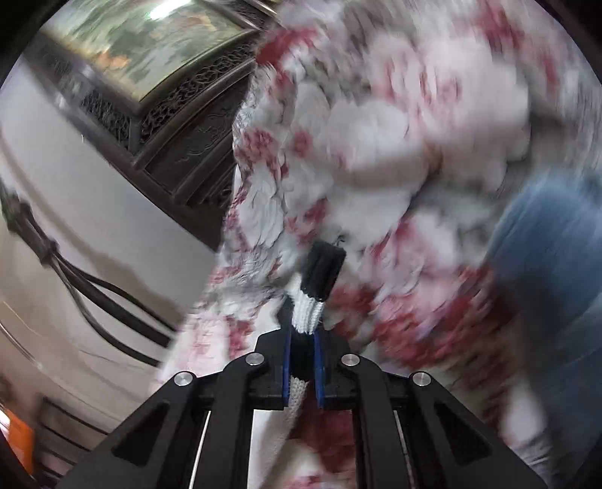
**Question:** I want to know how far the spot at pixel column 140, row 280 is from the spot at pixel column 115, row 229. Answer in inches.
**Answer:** 7.3 in.

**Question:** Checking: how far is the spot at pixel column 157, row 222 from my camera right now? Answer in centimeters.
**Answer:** 60.4 cm.

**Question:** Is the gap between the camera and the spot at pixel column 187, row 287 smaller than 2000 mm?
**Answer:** Yes.

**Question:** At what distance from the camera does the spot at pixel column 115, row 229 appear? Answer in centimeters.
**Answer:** 52.4 cm.

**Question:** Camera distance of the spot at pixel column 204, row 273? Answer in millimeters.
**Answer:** 741 mm.

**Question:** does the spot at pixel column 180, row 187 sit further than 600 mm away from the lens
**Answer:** No.

